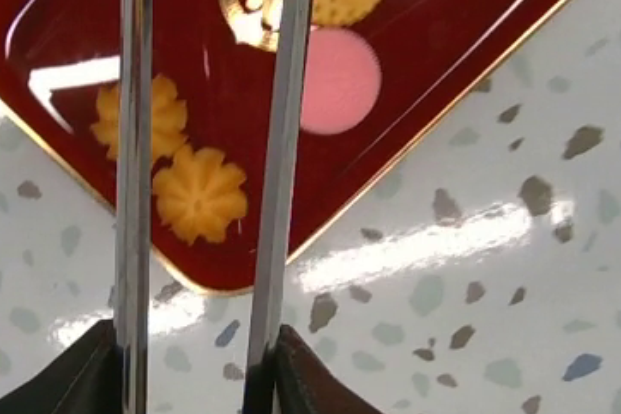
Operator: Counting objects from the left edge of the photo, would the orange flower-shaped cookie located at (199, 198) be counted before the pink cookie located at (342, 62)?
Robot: yes
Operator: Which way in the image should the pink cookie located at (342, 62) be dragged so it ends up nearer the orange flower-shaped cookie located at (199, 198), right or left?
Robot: left
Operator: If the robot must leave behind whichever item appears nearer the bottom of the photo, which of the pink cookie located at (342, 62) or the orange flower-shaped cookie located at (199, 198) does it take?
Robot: the pink cookie
